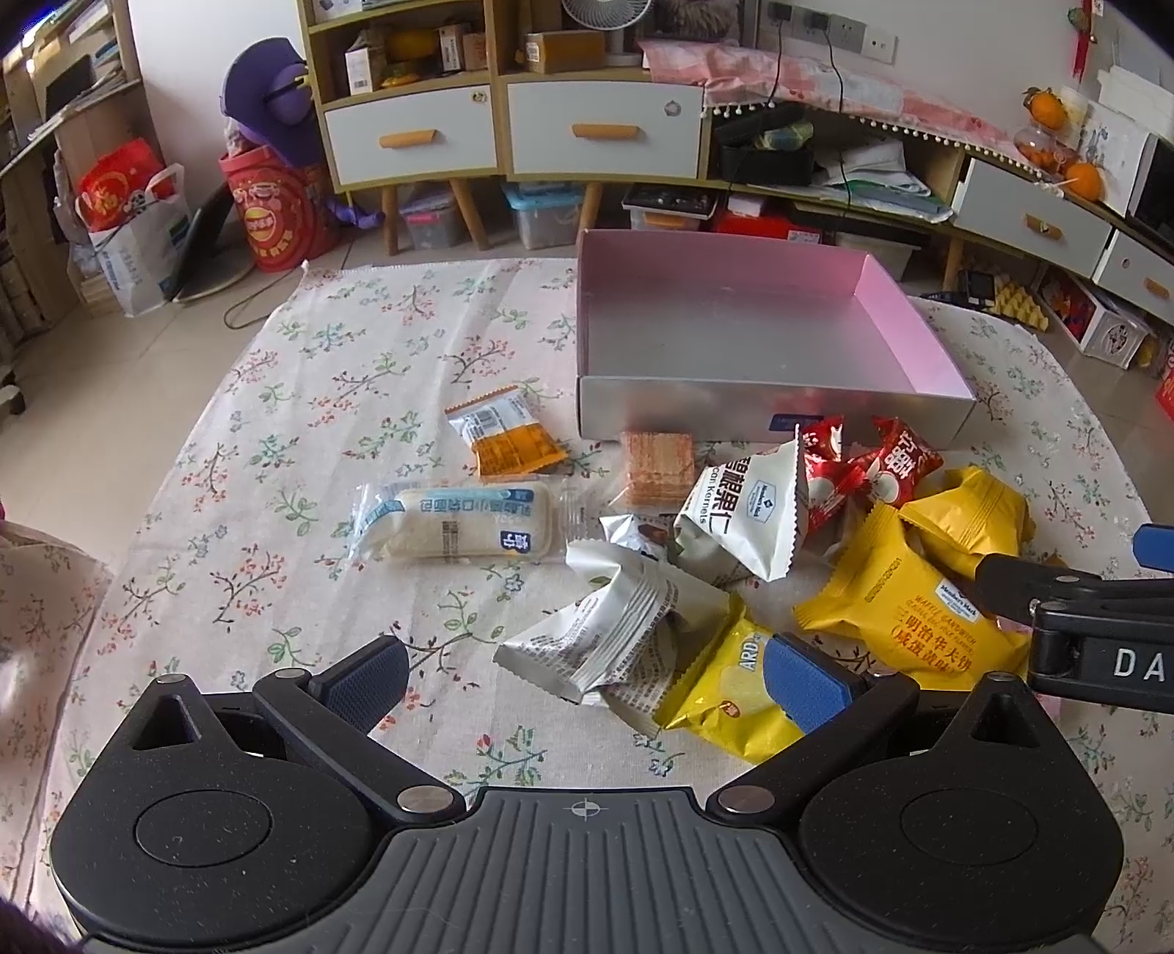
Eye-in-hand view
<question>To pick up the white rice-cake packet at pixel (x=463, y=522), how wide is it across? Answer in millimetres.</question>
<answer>39 millimetres</answer>
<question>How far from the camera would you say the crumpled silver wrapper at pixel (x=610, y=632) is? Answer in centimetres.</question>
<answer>20.3 centimetres</answer>
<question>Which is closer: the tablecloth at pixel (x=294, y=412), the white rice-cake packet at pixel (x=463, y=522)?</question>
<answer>The white rice-cake packet</answer>
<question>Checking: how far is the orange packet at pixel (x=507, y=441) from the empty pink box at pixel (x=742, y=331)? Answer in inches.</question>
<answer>7.9 inches</answer>
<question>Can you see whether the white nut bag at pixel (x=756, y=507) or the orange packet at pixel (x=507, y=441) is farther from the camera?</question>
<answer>The orange packet</answer>
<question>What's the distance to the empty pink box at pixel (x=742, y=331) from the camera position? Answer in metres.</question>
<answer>0.384 metres</answer>
